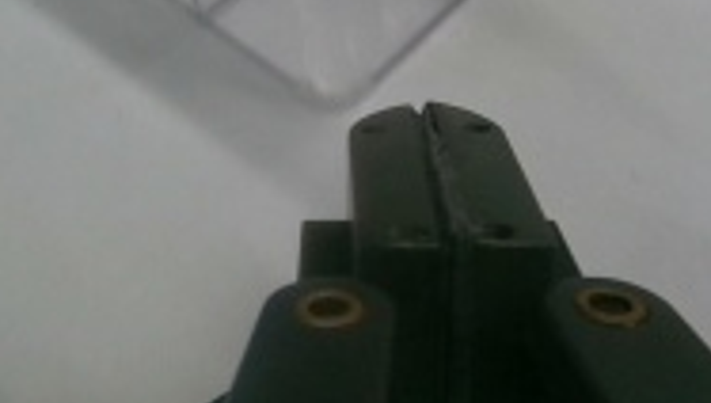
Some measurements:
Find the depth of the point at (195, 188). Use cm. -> 17.0 cm
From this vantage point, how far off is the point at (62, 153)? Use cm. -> 17.5 cm
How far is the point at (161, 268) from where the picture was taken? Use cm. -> 16.1 cm
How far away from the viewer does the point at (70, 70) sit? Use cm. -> 18.6 cm
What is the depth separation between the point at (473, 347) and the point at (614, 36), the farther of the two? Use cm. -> 10.3 cm
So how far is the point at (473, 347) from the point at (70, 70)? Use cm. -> 13.9 cm
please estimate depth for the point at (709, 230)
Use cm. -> 15.9 cm
